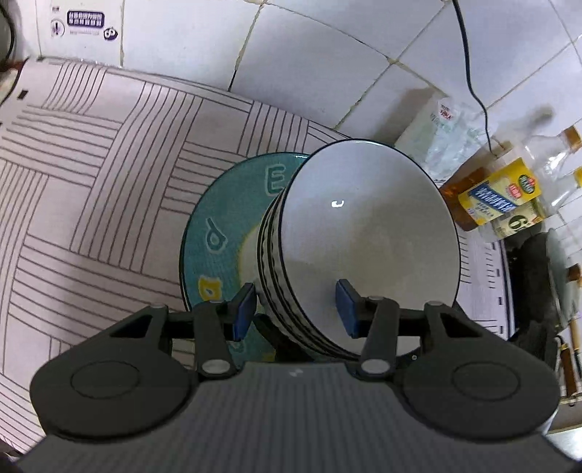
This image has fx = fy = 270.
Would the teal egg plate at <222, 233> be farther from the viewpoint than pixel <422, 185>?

Yes.

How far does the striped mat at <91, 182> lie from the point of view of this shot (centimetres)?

Approximately 18.8 cm.

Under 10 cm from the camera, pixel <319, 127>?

No.

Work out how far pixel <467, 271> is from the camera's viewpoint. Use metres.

Approximately 0.347 m.

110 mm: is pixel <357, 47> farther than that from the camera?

Yes.

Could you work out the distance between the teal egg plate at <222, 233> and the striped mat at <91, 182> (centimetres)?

Approximately 13.5 cm.

